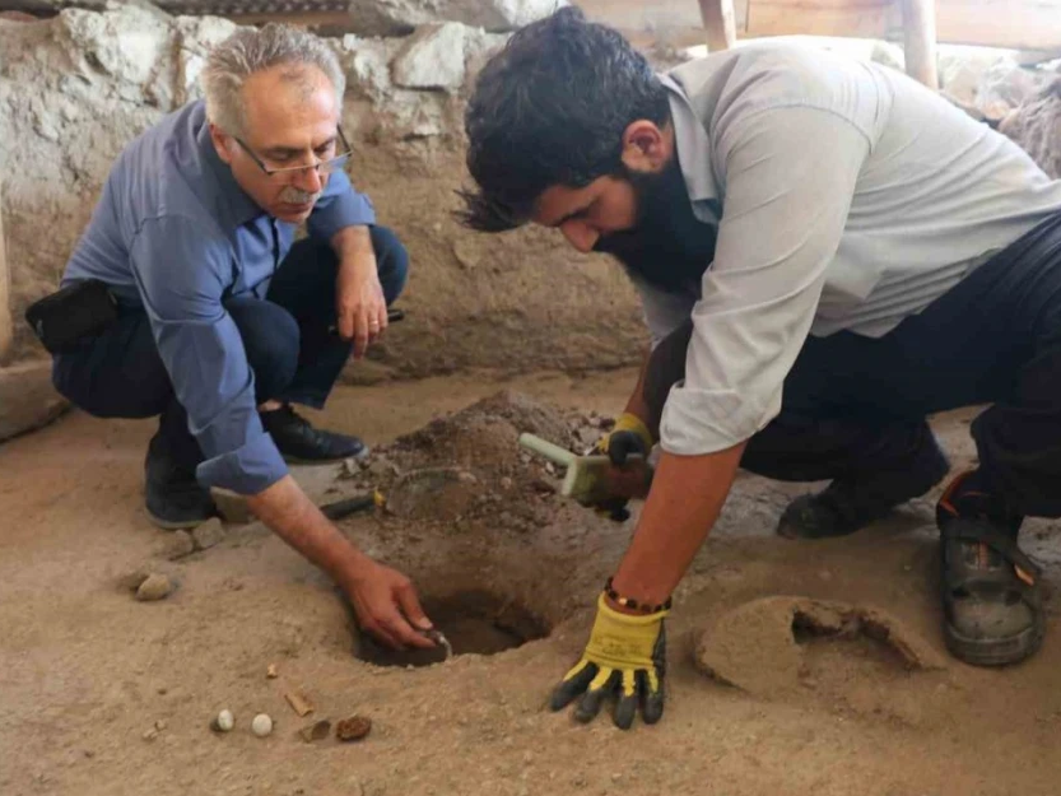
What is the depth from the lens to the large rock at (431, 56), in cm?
324.6
